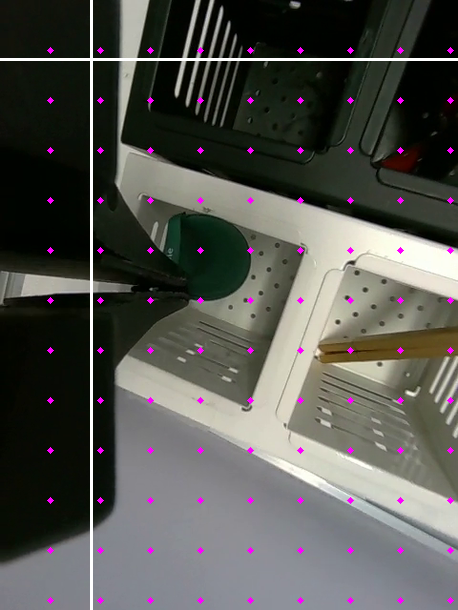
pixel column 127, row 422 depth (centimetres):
34.3
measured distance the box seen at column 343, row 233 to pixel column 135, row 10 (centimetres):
26.6
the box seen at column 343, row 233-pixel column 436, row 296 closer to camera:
box seen at column 343, row 233
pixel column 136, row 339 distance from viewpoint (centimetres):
9.2
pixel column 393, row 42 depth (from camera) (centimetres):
12.5
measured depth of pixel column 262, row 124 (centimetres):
24.2
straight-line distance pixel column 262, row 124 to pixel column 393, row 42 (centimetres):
12.5
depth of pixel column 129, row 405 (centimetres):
36.3
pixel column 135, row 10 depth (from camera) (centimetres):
27.9
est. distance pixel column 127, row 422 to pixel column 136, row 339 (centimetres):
27.8
